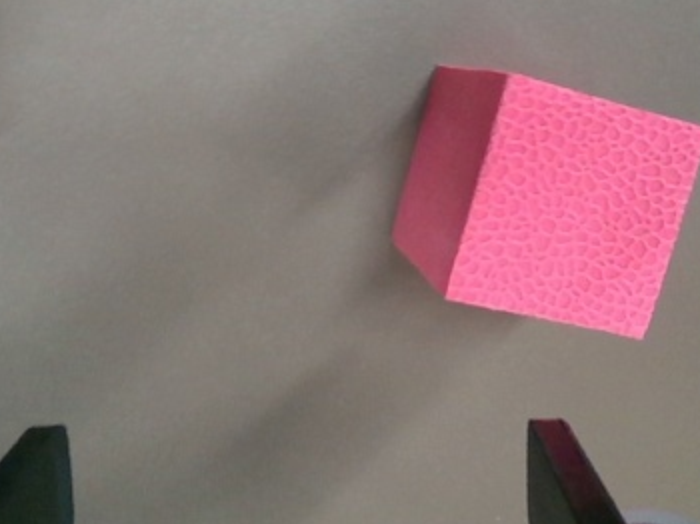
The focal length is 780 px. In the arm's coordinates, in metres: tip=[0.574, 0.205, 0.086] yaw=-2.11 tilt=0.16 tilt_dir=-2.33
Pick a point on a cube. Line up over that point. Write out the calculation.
Cube: pixel (543, 201)
Going straight down, the gripper lands at: (271, 297)
Gap right in the image ≈ 0.068 m
Gap up in the image ≈ 0.041 m
Image right, in the arm's axes = (cos(yaw), sin(yaw)) = (cos(-2.11), sin(-2.11)) = (-0.513, -0.858)
Image up, in the arm's axes = (-sin(yaw), cos(yaw)) = (0.858, -0.513)
Move = gap right × image right + gap up × image up = 0.068 × (-0.513, -0.858) + 0.041 × (0.858, -0.513) = (0.000, -0.079) m
Goal = tip + move = (0.574, 0.205) + (0.000, -0.079) = (0.574, 0.126) m
Distance to move = √(0.000² + (-0.079)²) = 0.079 m
Lined up before moving (within 0.02 m)? 0.079 ≥ 0.02, so no
